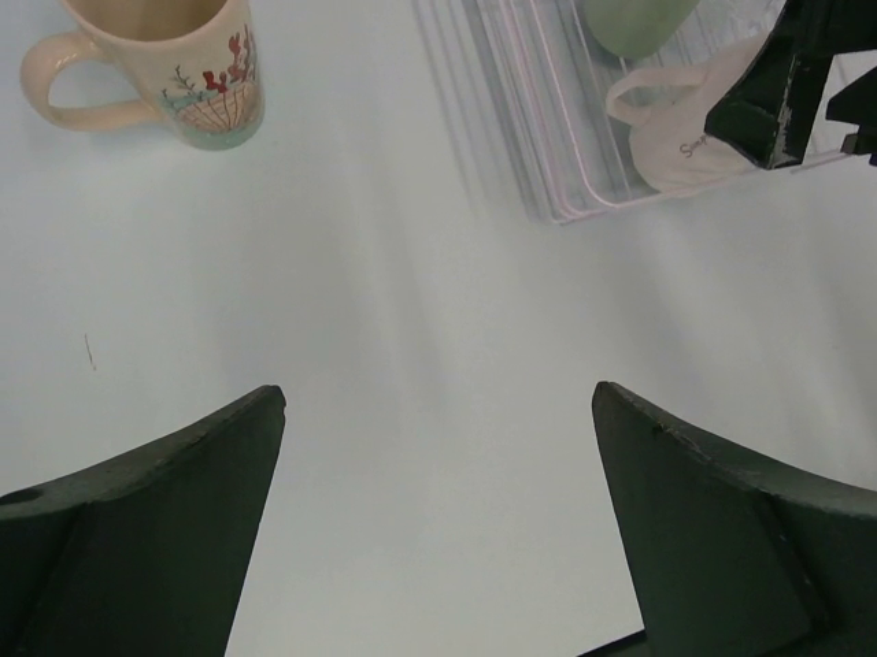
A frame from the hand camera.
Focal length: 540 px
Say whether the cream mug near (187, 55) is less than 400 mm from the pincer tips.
Yes.
